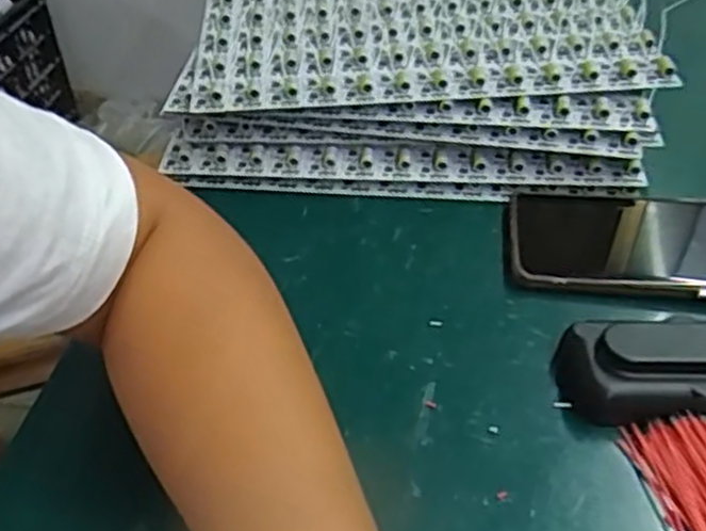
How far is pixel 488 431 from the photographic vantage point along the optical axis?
1.175 ft

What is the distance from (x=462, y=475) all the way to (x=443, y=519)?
2.3 cm

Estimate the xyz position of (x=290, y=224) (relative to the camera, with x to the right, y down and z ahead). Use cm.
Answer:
(-3.7, -2.4, 47.0)

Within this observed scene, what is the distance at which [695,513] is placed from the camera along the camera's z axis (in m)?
0.323

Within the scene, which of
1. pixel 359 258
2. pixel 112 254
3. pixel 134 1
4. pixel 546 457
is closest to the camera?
pixel 112 254

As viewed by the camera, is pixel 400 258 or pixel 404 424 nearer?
pixel 404 424

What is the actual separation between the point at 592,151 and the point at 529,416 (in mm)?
182

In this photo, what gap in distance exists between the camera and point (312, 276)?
17.21 inches

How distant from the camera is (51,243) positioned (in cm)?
26.6

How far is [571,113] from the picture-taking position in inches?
18.78

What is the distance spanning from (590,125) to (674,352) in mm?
168

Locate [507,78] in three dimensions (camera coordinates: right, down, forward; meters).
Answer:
(0.093, -0.113, 0.488)

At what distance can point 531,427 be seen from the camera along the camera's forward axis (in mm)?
361

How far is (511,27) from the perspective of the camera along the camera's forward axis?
21.12 inches

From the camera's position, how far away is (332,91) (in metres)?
0.479

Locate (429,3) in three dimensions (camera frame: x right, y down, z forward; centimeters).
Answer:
(5.4, -18.5, 57.2)

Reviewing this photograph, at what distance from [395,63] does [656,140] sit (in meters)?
0.164

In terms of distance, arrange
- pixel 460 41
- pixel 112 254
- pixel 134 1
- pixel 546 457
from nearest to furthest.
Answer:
pixel 112 254 < pixel 546 457 < pixel 460 41 < pixel 134 1

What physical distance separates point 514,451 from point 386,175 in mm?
199

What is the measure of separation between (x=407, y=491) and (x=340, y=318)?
106 millimetres

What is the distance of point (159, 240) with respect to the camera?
30.4 centimetres

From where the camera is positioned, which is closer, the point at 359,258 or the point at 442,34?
the point at 359,258

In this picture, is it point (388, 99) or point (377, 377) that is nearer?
point (377, 377)
